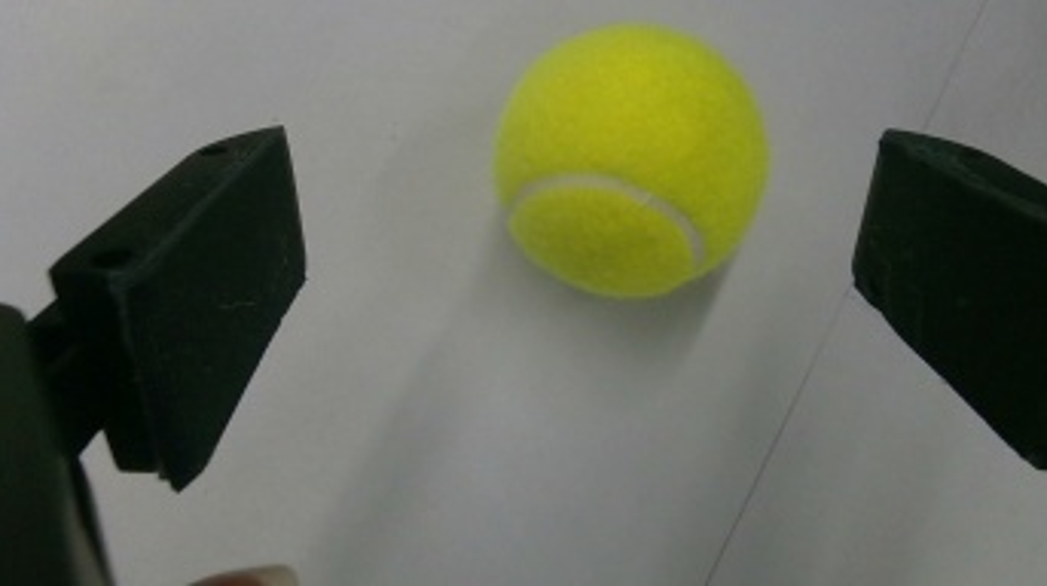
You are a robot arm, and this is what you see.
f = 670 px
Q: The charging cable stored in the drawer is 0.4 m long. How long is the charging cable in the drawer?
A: The charging cable in the drawer is 0.4 m long.
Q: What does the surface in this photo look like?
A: It is a plain, smooth, pale grey or white surface with a thin dark line running across it.
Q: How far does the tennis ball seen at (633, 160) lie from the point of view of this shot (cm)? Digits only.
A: 13.4
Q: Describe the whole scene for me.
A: A yellow-green tennis ball with a pale curved seam rests on a plain, light surface. Two dark gripper jaws reach in from the left and right sides, open and not touching the ball. Soft shadows fall across the surface, and a bit of what may be a fingertip shows at the bottom edge.
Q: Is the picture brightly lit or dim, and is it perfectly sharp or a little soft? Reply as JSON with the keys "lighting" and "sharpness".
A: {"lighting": "dim", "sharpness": "a little soft"}
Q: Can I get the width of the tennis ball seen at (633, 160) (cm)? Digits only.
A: 6.1
